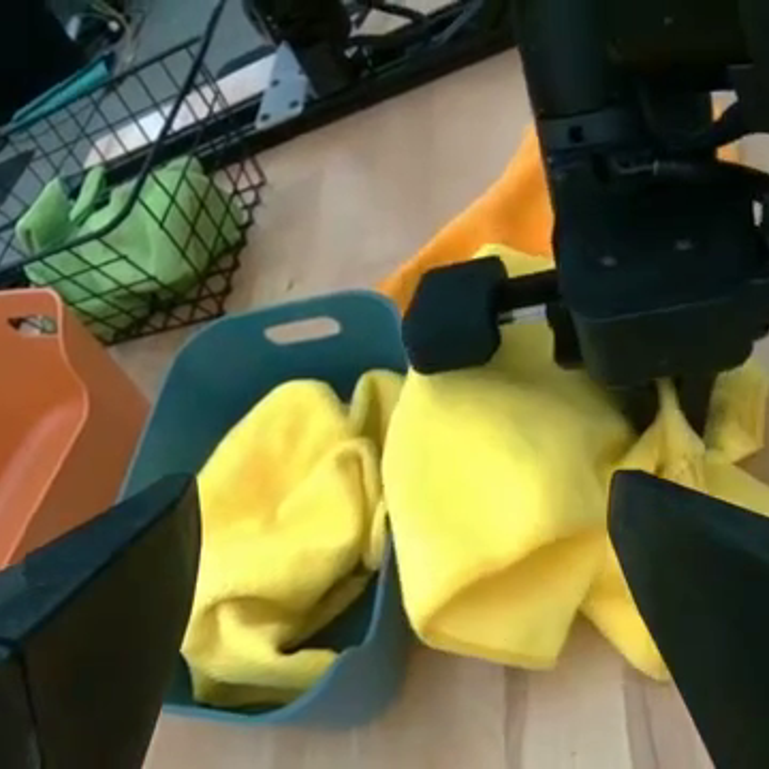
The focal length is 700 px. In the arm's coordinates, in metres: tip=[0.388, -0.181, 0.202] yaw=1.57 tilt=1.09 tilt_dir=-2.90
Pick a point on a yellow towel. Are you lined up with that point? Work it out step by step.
Yellow towel: pixel (511, 438)
Where the gripper would land if lowered vertically: below the picture
Error right in the picture ~ 0.002 m
Error up in the picture ~ 0.090 m
Picture right, in the arm's axes = (cos(yaw), sin(yaw)) = (cos(1.57), sin(1.57)) = (0.001, 1.000)
Picture up, in the arm's axes = (-sin(yaw), cos(yaw)) = (-1.000, 0.001)
Move = error right * picture right + error up * picture up = 0.002 * (0.001, 1.000) + 0.090 * (-1.000, 0.001) = (-0.090, 0.002) m
Goal = tip + move = (0.388, -0.181) + (-0.090, 0.002) = (0.298, -0.179) m
Distance to move = sqrt((-0.090)**2 + 0.002**2) = 0.090 m
Lined up (within 0.02 m)? 0.090 >= 0.02, so no
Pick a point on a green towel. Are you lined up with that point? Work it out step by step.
Green towel: pixel (150, 257)
Where the gripper would land if lowered vertically: below the picture
Error right in the picture ~ -0.231 m
Error up in the picture ~ 0.342 m
Picture right, in the arm's axes = (cos(yaw), sin(yaw)) = (cos(1.57), sin(1.57)) = (0.001, 1.000)
Picture up, in the arm's axes = (-sin(yaw), cos(yaw)) = (-1.000, 0.001)
Move = error right * picture right + error up * picture up = -0.231 * (0.001, 1.000) + 0.342 * (-1.000, 0.001) = (-0.342, -0.231) m
Goal = tip + move = (0.388, -0.181) + (-0.342, -0.231) = (0.046, -0.412) m
Distance to move = sqrt((-0.342)**2 + (-0.231)**2) = 0.413 m
Lined up (within 0.02 m)? 0.413 >= 0.02, so no
